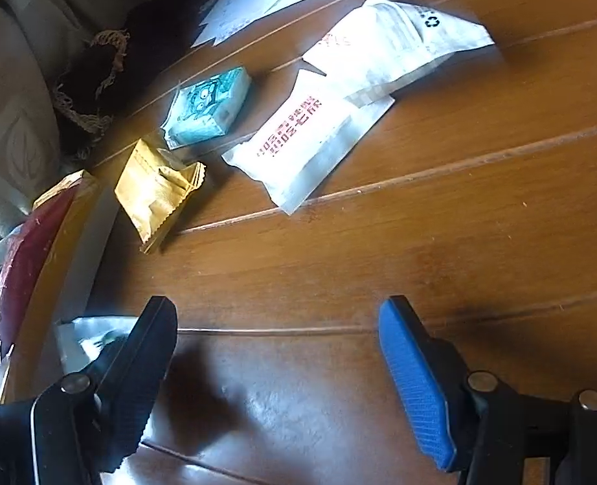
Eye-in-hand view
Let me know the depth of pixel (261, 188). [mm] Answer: About 217 mm from the camera.
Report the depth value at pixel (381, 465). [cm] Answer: Roughly 11.6 cm from the viewpoint.
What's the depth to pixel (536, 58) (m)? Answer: Around 0.145 m.
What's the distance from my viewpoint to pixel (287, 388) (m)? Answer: It's roughly 0.151 m from the lens.
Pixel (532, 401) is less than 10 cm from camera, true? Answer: yes
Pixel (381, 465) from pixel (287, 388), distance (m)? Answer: Just about 0.050 m.
